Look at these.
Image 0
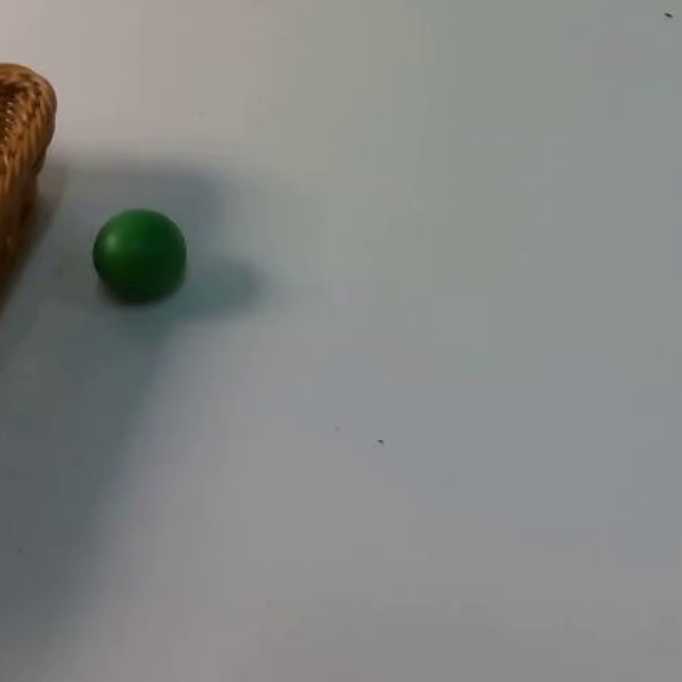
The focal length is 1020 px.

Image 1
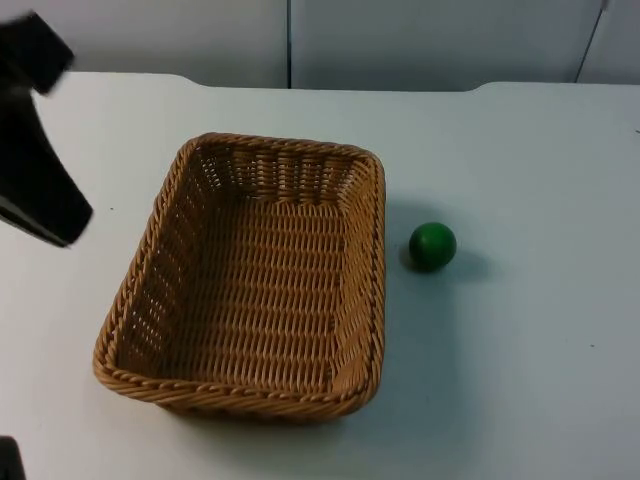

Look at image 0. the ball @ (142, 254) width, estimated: 4.3cm
